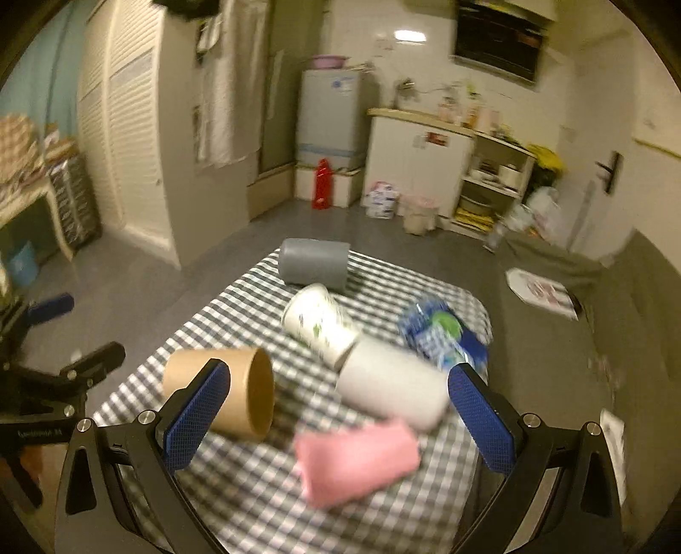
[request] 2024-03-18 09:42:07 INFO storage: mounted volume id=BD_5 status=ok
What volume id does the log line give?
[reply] BD_5
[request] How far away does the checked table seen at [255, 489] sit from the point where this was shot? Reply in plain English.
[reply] Roughly 6.8 inches from the viewpoint.
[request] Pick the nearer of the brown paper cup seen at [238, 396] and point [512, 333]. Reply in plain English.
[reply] It's the brown paper cup seen at [238, 396].
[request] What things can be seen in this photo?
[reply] There are several cups and a blue plastic package on a checked cloth, with a sofa, a small fridge, a cabinet, shelves and a fire extinguisher around them, and gripper jaws in front.
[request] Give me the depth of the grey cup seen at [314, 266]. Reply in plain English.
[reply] It's about 14.6 inches away.
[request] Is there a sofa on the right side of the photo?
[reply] Yes, there is.
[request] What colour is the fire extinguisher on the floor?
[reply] Red
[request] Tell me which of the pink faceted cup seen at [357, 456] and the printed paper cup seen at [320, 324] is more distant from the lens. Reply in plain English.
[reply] The printed paper cup.
